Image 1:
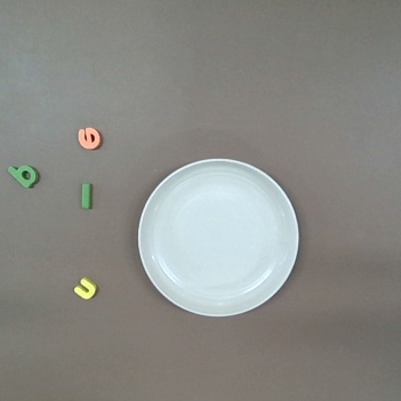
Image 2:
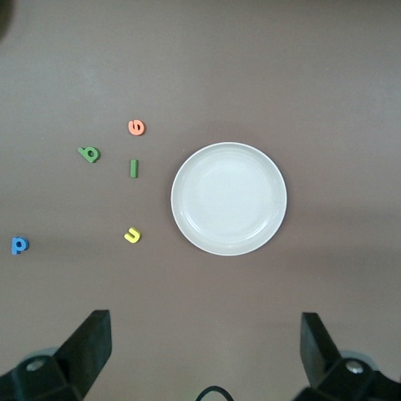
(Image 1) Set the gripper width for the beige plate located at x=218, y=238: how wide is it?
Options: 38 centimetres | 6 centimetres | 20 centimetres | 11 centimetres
20 centimetres
